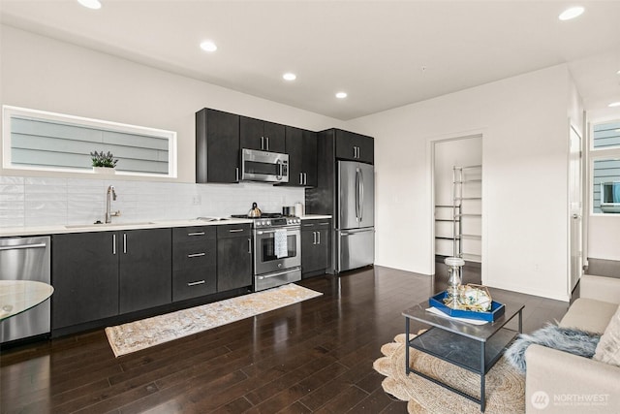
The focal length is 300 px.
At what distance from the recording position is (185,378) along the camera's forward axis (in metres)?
2.12

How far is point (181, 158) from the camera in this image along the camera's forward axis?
159 inches

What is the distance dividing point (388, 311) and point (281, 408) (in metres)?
1.90

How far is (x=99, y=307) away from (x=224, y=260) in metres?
1.36

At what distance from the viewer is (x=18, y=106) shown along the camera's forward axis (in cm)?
296

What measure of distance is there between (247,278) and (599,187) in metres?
7.34

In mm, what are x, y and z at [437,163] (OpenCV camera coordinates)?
(2797, -957, 6559)

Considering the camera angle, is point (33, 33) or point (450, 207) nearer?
point (33, 33)

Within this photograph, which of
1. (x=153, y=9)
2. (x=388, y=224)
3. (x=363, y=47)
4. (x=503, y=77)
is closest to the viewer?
(x=153, y=9)

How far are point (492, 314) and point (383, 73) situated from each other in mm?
3224

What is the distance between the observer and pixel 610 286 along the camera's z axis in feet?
7.52

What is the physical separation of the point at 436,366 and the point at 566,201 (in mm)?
2947

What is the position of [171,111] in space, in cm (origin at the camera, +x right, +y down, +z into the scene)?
(-184, -128, 397)

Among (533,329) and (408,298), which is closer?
(533,329)

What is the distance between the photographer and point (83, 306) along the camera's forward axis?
2828 mm

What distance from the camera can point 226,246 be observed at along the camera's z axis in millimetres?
3861

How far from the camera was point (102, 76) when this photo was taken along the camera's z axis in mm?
3426

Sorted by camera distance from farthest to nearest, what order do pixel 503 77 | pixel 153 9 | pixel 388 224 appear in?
pixel 388 224 → pixel 503 77 → pixel 153 9

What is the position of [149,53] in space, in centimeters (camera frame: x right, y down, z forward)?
(-185, -177, 345)

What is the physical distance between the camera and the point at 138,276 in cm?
315

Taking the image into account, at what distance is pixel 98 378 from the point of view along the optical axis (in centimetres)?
212

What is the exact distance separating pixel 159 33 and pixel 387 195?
422cm

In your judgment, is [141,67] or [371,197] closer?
[141,67]
